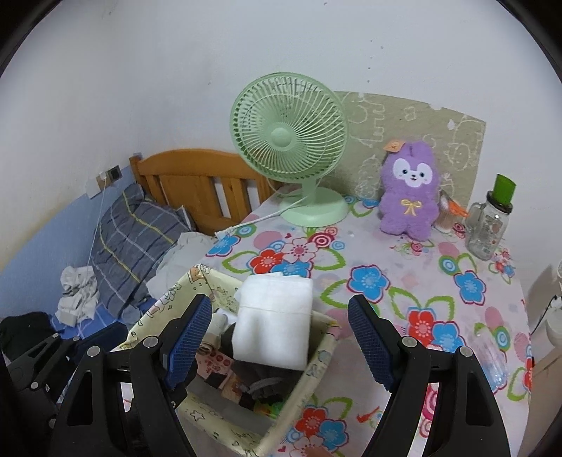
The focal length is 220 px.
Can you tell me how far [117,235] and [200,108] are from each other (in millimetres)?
692

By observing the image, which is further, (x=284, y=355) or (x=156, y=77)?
(x=156, y=77)

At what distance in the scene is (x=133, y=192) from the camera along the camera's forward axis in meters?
1.028

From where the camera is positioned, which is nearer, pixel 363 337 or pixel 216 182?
pixel 363 337

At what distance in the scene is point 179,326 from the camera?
0.085m

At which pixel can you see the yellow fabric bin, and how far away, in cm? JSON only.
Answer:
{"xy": [318, 355], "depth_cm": 17.1}

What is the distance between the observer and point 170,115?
715 millimetres

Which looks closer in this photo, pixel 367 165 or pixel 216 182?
pixel 367 165

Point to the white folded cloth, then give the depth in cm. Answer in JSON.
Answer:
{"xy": [272, 323], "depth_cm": 18.8}

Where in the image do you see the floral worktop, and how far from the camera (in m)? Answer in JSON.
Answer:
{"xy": [404, 281], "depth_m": 0.334}

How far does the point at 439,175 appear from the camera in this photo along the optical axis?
417mm

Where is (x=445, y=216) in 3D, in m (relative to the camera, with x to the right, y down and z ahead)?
(0.388, -0.058, 0.393)

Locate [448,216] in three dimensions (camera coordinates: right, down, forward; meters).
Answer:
(0.393, -0.058, 0.388)

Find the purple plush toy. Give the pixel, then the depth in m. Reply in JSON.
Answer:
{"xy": [409, 190], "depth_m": 0.382}

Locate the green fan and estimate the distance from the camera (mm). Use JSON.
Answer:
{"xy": [290, 141], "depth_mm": 334}

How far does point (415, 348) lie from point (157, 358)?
0.102 meters

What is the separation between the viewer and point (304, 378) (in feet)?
0.522

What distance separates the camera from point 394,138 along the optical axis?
432mm

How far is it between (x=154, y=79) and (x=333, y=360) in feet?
3.672

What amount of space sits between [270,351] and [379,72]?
0.568 metres

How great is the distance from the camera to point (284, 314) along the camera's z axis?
0.190 m

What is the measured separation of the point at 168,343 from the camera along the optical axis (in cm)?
7.2
